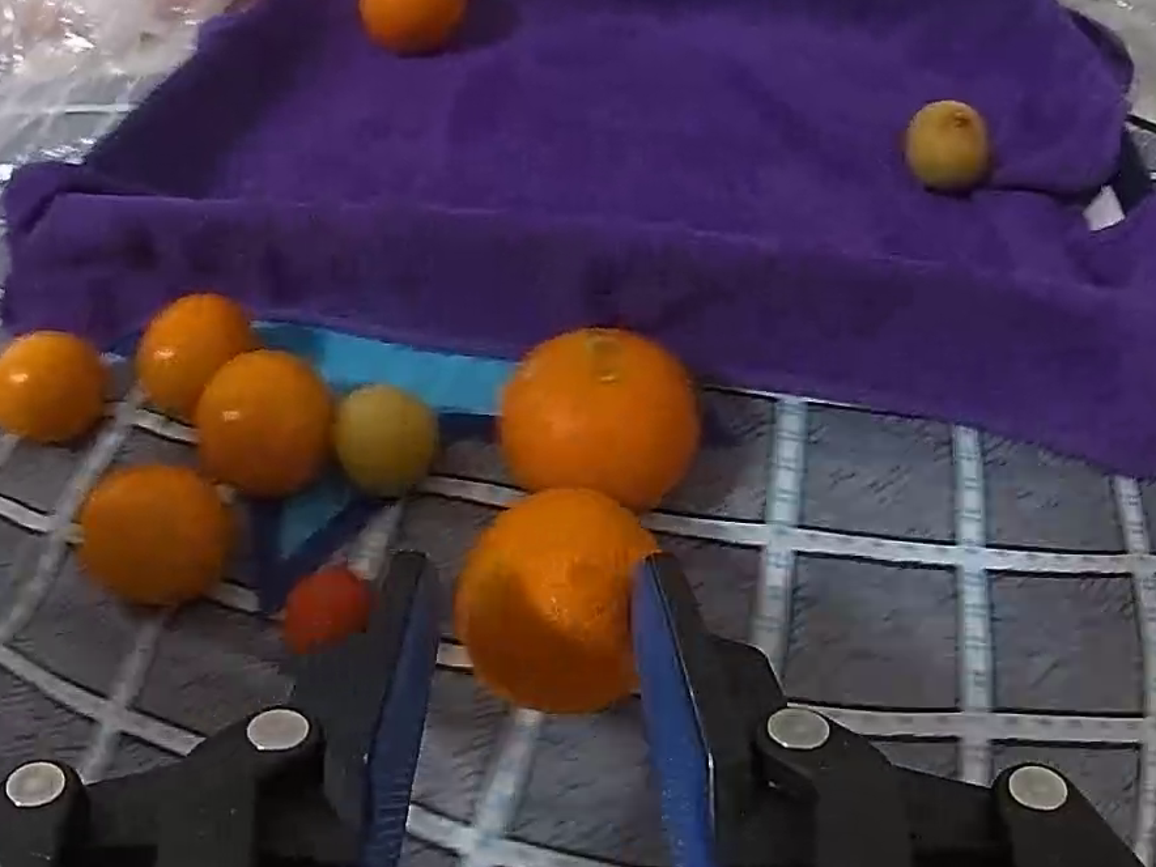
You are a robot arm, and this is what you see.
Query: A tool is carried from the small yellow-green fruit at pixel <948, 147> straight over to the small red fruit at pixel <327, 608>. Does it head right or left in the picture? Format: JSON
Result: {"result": "left"}
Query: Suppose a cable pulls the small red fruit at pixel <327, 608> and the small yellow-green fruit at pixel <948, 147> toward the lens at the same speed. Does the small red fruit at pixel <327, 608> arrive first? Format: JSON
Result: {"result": "yes"}
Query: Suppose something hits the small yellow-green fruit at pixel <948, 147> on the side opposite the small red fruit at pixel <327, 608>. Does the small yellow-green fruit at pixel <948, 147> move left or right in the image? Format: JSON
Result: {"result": "left"}
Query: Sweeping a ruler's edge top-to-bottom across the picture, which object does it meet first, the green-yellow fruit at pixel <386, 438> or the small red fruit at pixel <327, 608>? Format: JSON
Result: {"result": "the green-yellow fruit"}
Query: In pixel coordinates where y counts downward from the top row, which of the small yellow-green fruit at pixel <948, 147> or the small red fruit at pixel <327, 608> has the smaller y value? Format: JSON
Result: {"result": "the small yellow-green fruit"}
